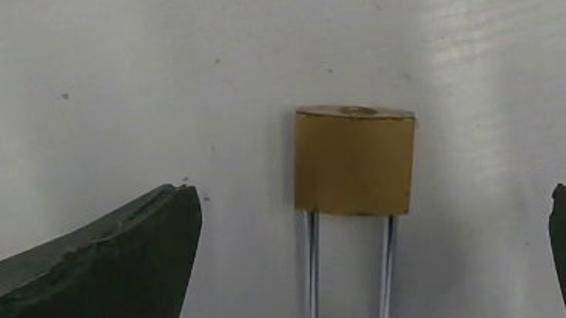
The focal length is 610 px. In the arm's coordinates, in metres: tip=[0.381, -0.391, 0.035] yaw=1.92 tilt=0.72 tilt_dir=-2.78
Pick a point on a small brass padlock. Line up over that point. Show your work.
Small brass padlock: at (355, 152)
Going straight down, the gripper lands at: (371, 199)
Error right in the picture ≈ -0.004 m
Error up in the picture ≈ 0.012 m
Picture right, in the arm's axes = (cos(yaw), sin(yaw)) = (cos(1.92), sin(1.92)) = (-0.342, 0.940)
Picture up, in the arm's axes = (-sin(yaw), cos(yaw)) = (-0.940, -0.342)
Move = error right * picture right + error up * picture up = -0.004 * (-0.342, 0.940) + 0.012 * (-0.940, -0.342) = (-0.010, -0.008) m
Goal = tip + move = (0.381, -0.391) + (-0.010, -0.008) = (0.371, -0.399) m
Distance to move = sqrt((-0.010)^2 + (-0.008)^2) = 0.013 m
Lined up before moving (within 0.02 m)? 0.013 < 0.02, so yes
